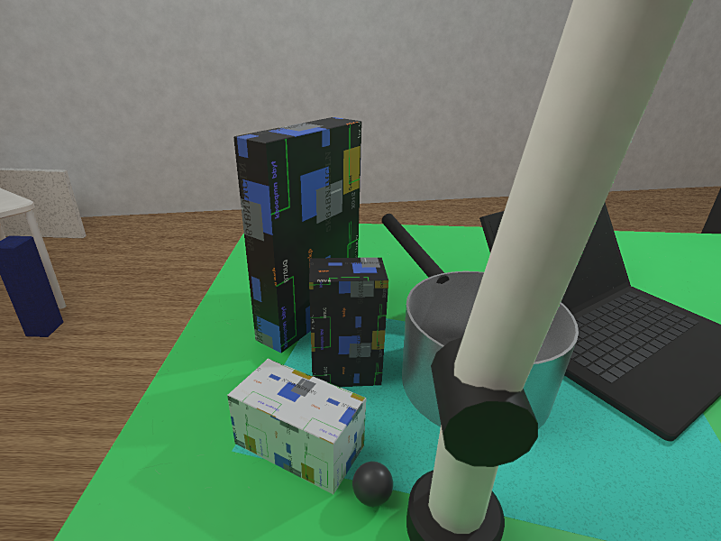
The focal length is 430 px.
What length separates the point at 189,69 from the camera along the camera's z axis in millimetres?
2468

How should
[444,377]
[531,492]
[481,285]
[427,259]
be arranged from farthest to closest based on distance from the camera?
[427,259], [531,492], [444,377], [481,285]

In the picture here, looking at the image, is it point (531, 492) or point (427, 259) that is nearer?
point (531, 492)

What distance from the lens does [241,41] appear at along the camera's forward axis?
2.460 metres

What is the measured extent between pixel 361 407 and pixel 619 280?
0.593 meters

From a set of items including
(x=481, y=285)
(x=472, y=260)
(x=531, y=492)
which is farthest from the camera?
(x=472, y=260)

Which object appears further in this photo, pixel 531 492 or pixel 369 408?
pixel 369 408

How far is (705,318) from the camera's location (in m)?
0.711

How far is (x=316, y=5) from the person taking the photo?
245.7 cm

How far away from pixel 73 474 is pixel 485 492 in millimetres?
1228

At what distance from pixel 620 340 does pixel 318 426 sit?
1.615 feet

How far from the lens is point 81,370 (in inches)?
59.03

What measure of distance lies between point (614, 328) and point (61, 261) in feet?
7.974

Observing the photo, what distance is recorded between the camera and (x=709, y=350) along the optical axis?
2.090 ft

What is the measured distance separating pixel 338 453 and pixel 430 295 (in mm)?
265

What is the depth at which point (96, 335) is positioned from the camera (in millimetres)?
1669

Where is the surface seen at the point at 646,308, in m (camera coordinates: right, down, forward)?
(0.481, 0.064, 0.731)

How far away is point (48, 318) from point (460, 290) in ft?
5.517

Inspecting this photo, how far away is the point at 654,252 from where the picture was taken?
961 mm

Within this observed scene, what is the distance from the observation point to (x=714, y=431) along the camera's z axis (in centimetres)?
51.8

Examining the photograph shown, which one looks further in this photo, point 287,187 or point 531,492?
point 287,187

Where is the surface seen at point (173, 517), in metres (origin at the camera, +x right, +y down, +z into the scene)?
(-0.176, 0.232, 0.408)

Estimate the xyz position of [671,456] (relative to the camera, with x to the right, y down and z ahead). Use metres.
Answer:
(0.347, 0.207, 0.484)
